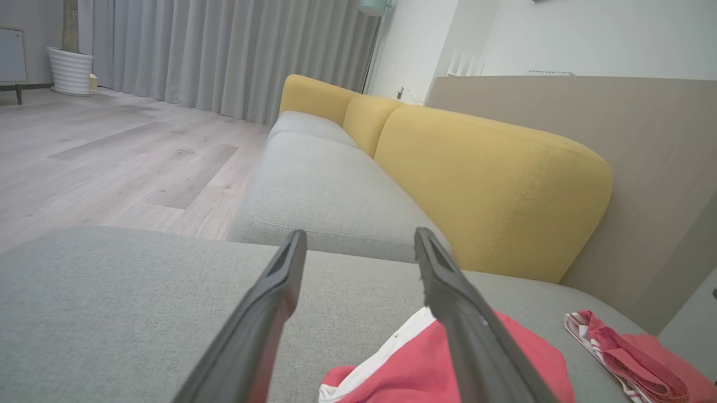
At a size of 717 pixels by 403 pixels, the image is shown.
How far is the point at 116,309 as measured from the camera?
0.847 ft

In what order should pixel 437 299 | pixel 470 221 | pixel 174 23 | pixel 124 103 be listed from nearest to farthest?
pixel 437 299
pixel 470 221
pixel 124 103
pixel 174 23

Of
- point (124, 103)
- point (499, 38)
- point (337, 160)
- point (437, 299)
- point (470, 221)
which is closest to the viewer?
point (437, 299)

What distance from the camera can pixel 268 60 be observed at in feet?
10.622

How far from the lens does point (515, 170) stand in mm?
663

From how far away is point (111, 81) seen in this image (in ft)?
9.642

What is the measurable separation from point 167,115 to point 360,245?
9.404 ft

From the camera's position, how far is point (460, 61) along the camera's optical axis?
1759 mm

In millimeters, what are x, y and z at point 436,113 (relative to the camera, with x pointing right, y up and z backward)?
(330, 424, -1157)

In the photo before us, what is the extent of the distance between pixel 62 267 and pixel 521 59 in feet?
6.311

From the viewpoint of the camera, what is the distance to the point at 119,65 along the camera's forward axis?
289.5 cm

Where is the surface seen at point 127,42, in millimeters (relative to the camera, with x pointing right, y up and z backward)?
(-2483, 1848, -2798)

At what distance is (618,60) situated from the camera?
99.4 cm

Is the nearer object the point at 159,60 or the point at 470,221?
the point at 470,221

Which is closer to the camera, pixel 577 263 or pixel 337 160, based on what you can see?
pixel 577 263

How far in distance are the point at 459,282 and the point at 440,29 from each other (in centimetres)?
218.4

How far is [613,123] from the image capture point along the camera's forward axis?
741mm

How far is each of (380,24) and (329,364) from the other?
152.38 inches

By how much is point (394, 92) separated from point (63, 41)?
3000 mm

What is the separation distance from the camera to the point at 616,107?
29.13 inches

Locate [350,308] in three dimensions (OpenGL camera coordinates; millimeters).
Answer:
(-10, -118, -341)

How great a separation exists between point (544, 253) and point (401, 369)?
65.3 centimetres

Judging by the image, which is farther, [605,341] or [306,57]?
[306,57]
